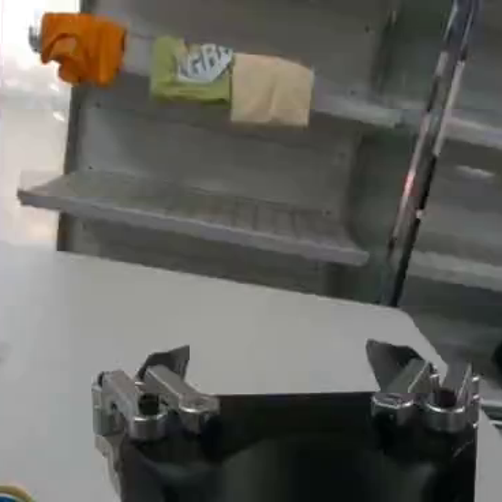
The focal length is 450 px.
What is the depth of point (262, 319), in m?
0.537
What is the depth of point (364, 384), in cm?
44.4
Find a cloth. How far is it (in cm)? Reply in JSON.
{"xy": [82, 38], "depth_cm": 100.9}
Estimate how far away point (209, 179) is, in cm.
148.2
